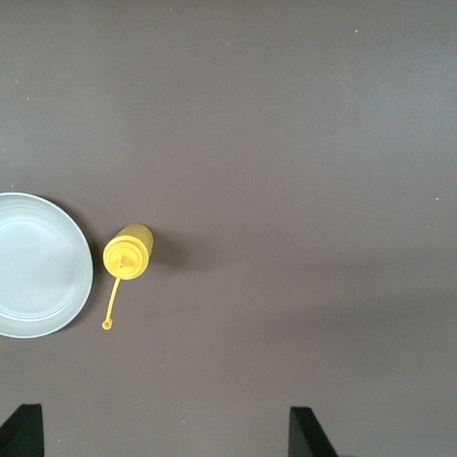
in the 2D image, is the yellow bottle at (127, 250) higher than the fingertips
Yes
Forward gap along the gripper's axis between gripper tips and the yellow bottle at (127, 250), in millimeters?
About 276 millimeters
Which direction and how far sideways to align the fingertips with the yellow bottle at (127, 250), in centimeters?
Left by 5.8 centimeters
